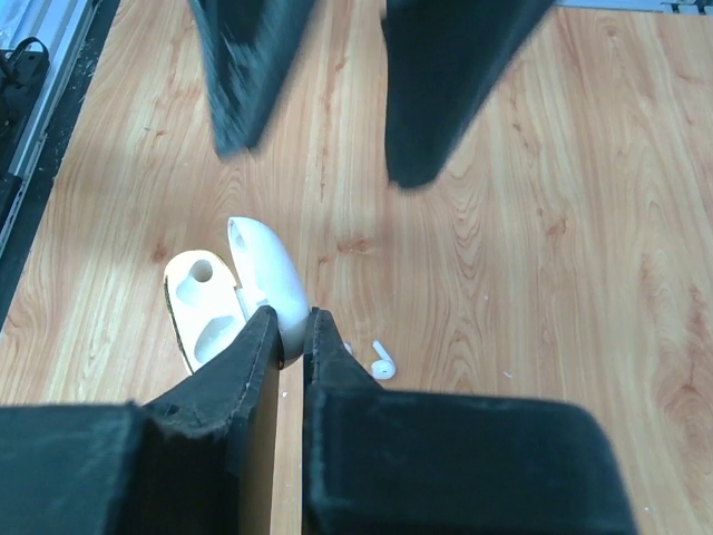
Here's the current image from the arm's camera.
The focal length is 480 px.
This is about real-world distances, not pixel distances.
How far would I have to move to get from the point at (712, 93) to the point at (289, 246) in a straight line?

0.468 metres

quick q: the point at (304, 298) farther from cam than the point at (166, 369)?

No

Range to the point at (599, 67)?

0.533 metres

